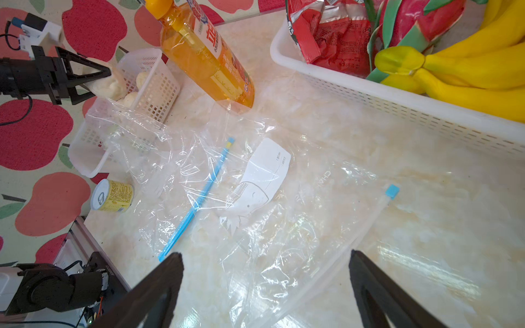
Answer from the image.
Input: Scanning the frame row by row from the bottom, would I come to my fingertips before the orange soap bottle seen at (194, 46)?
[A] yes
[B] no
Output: [A] yes
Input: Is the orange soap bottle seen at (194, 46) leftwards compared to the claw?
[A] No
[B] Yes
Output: [B] Yes
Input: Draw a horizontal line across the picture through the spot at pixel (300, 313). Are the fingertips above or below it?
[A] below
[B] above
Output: [B] above
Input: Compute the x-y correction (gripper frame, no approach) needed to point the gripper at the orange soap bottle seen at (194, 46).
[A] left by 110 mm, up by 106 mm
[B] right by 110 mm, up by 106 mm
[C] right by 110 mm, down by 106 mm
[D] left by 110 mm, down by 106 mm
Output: [A] left by 110 mm, up by 106 mm
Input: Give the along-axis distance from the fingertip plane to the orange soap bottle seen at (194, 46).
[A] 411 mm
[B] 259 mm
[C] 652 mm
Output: [B] 259 mm
